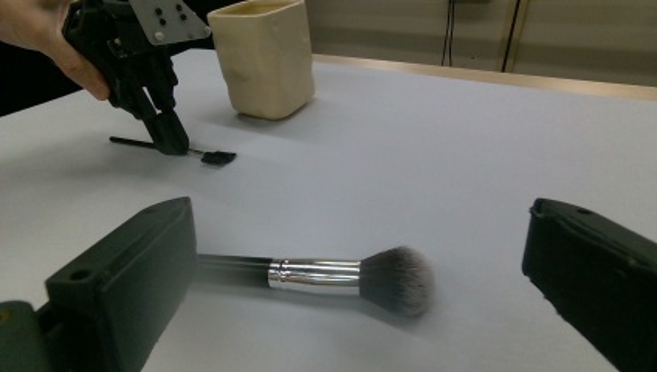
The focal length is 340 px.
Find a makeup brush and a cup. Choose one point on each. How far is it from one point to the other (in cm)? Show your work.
Makeup brush: at (389, 278), depth ≈ 16.8 cm
Cup: at (261, 34), depth ≈ 31.0 cm
Difference in the image plane ≈ 20.7 cm
Depth difference = 31.0 - 16.8 = 14.2 cm
Straight-line distance = sqrt(difference in the image plane^2 + depth difference^2) = sqrt(20.7^2 + 14.2^2) = 25.1 cm
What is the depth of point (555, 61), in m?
1.242
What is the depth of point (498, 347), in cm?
15.6
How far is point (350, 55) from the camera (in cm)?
164.7
